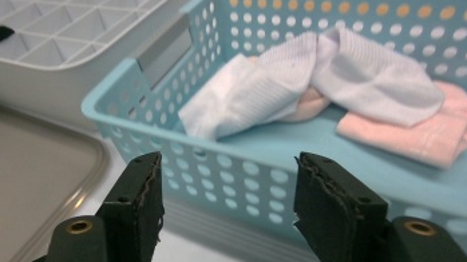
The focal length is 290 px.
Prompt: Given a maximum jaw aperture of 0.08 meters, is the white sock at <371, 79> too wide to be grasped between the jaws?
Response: nope

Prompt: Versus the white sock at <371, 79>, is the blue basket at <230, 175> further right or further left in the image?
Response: left

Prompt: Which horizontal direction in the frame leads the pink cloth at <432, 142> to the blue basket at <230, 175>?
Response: left

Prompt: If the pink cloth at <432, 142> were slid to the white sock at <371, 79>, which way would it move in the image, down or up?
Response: up

